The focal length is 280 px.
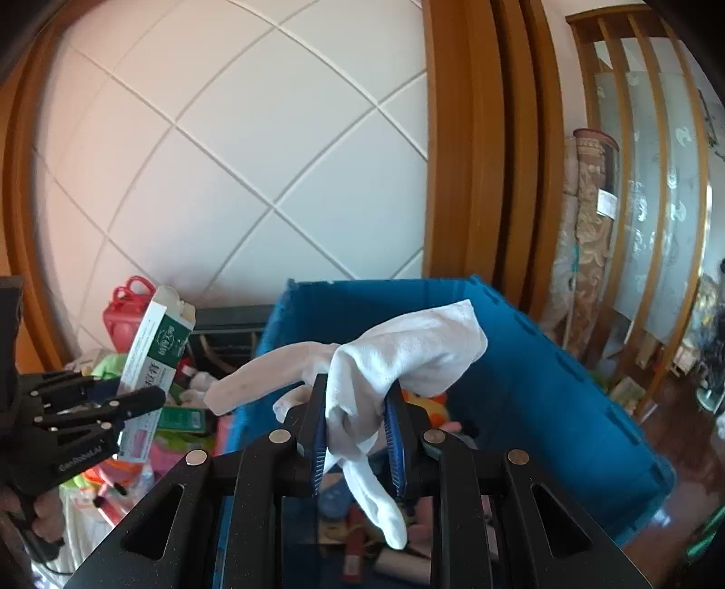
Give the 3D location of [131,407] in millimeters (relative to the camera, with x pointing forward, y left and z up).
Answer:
(133, 151, -66)

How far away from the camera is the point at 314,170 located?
2.288ft

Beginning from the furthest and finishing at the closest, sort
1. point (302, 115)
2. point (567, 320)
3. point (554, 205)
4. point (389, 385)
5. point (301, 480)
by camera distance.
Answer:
point (567, 320) → point (554, 205) → point (302, 115) → point (389, 385) → point (301, 480)

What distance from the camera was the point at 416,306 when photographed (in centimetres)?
58.7

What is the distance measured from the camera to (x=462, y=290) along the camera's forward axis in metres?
0.583

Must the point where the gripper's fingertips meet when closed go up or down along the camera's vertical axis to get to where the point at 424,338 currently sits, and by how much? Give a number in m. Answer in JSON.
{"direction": "up", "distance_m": 0.025}

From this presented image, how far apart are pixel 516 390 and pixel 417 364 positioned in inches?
14.97

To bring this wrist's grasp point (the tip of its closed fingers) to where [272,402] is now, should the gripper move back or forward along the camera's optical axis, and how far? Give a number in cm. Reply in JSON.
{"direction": "forward", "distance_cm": 14.3}

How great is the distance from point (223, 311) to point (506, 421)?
70.5 cm

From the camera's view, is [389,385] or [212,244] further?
[212,244]

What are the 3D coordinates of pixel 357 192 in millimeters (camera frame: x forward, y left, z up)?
(746, -3, 330)

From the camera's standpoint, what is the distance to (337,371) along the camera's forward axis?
104mm

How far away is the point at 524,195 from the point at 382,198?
17.02 inches

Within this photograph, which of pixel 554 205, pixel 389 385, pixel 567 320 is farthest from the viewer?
pixel 567 320

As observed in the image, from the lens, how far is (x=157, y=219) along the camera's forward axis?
64.9cm

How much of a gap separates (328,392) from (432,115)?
770 mm

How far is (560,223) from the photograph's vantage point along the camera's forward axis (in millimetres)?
759

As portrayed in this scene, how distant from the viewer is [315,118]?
2.072 feet

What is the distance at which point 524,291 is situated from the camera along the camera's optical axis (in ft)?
2.781

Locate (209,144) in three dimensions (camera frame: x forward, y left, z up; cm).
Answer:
(60.0, 40.9, 45.9)

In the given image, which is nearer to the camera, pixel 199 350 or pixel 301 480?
pixel 301 480

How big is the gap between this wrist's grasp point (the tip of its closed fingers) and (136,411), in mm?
153

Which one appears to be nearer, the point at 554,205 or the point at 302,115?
the point at 302,115

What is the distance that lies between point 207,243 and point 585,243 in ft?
4.247

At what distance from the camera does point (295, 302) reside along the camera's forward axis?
49.4cm

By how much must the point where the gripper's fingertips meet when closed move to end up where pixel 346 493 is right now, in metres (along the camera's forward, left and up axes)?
(0.256, 0.017, -0.263)

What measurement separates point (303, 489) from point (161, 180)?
0.886m
